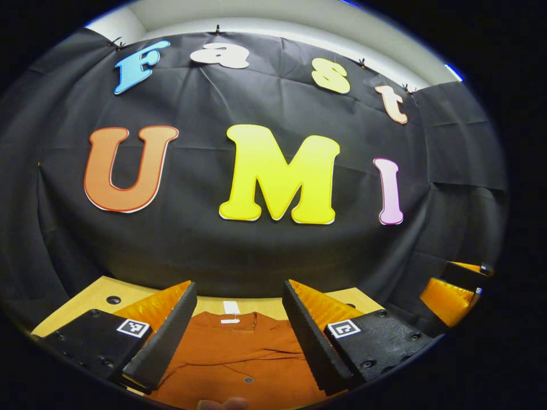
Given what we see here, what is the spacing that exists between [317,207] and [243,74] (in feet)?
1.794

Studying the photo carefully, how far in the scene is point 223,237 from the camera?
44.5cm

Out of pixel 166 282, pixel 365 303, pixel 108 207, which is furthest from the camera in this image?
pixel 365 303

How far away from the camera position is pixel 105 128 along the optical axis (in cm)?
33.5

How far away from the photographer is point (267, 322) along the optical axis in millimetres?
399

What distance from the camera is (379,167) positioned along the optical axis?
573mm

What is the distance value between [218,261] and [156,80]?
69.4cm

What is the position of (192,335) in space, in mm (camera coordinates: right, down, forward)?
(-172, 349, 288)

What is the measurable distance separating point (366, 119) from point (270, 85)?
0.395 m

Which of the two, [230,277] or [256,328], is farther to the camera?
[230,277]

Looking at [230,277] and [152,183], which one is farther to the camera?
[230,277]

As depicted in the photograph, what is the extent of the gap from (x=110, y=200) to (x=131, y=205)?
77 mm

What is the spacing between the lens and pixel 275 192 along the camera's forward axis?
0.469 meters

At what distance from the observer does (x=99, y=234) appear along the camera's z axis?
0.347 metres

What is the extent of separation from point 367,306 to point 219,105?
0.899m

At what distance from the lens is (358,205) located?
0.541 m

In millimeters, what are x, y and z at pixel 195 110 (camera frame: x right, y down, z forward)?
(-212, -314, 422)

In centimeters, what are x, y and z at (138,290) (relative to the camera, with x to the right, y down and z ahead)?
(-43.5, 33.1, 41.9)

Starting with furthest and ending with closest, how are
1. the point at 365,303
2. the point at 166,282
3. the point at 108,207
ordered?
the point at 365,303
the point at 166,282
the point at 108,207

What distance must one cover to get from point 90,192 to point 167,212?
0.906ft

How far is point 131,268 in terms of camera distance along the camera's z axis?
407 mm

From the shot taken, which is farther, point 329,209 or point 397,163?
point 397,163

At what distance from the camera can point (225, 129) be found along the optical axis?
441 mm
